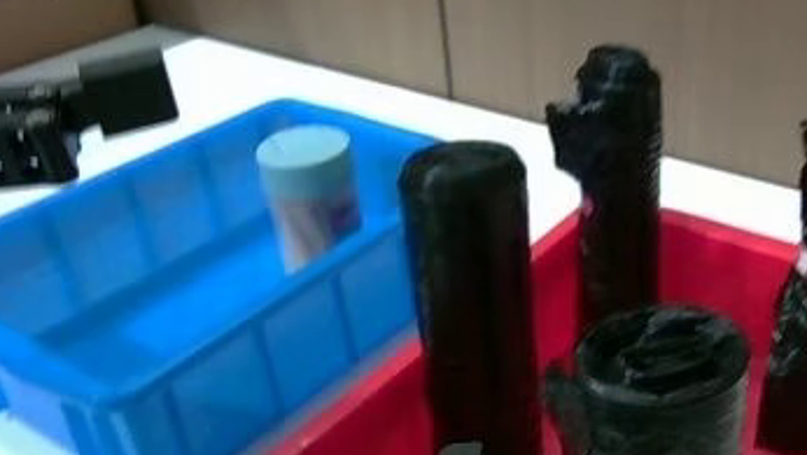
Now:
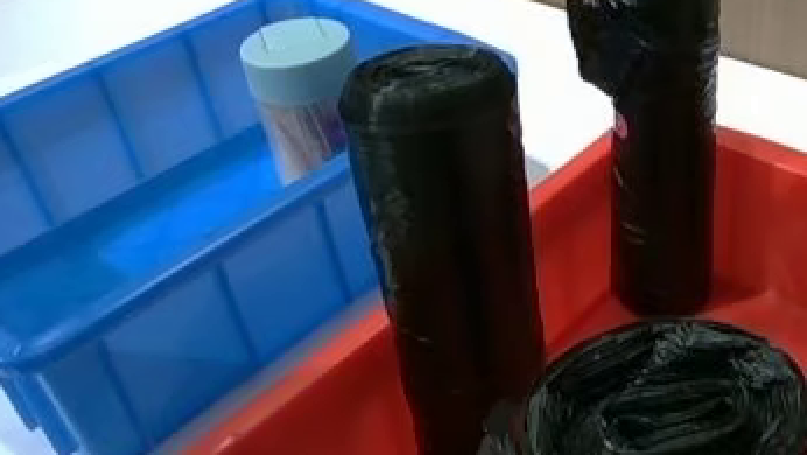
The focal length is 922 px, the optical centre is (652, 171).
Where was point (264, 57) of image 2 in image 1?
[279, 158]
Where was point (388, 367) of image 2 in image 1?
[416, 393]
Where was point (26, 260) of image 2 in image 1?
[60, 338]
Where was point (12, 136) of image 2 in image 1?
[56, 228]
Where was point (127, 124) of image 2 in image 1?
[147, 219]
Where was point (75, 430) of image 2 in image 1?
out of view
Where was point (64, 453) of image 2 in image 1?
out of view
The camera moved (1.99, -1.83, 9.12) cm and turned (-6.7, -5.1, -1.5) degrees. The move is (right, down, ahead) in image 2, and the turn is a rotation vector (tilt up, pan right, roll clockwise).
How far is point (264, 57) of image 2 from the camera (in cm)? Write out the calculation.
Same point in image 1: (279, 158)
Lens distortion: small
Corrected for the turn = (279, 158) rotated by (6.7, 5.1, 1.5) degrees = (370, 43)
Parallax in x = 370 − 264 = 106 px
Pixels from centre = 370 − 652 = -282 px
Depth = (focal length × move right − pixels from centre × move ahead) / parallax = (922 × 1.99 − (-282) × 9.12) / 106 = (1834.78 − (-2571.84)) / 106 = 4406.62 / 106 = 41.6 cm
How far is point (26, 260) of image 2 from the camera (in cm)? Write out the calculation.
Same point in image 1: (60, 338)
Lens distortion: small
Corrected for the turn = (60, 338) rotated by (6.7, 5.1, 1.5) degrees = (174, 209)
Parallax in x = 174 − 26 = 148 px
Pixels from centre = 174 − 652 = -478 px
Depth = (focal length × move right − pixels from centre × move ahead) / parallax = (922 × 1.99 − (-478) × 9.12) / 148 = (1834.78 − (-4359.36)) / 148 = 6194.14 / 148 = 41.9 cm
